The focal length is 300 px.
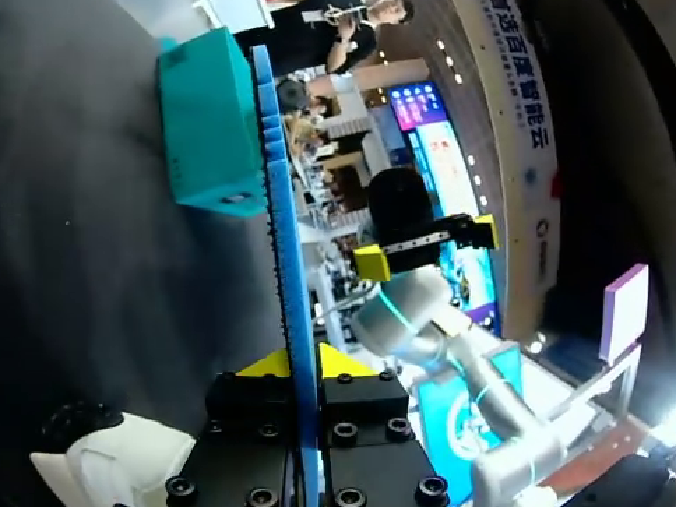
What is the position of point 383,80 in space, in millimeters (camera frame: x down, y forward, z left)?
(-4206, 6321, -1210)

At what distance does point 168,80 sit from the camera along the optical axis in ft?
1.236

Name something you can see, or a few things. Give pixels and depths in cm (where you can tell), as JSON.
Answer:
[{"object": "insole", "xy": [285, 226], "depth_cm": 8.1}, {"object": "shoe", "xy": [113, 465]}]

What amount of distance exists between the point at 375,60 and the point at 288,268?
8.175 m

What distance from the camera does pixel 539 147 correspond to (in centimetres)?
474.4

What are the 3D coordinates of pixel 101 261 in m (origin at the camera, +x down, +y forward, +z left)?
(0.013, 0.221, 0.229)

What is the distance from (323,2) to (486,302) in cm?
675.3

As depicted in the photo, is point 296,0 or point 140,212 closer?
point 140,212

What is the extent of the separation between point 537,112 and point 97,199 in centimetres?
677.6

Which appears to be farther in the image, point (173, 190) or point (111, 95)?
point (173, 190)

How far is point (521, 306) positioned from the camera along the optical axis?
17.725 ft

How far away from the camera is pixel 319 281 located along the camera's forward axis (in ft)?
7.209

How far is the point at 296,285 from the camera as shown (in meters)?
0.082

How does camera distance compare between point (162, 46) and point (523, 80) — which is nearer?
point (162, 46)

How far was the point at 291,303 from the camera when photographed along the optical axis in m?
0.082

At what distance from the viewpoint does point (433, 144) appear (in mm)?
6554

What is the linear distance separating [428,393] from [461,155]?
21.348ft

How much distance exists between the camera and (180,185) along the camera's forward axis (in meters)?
0.389
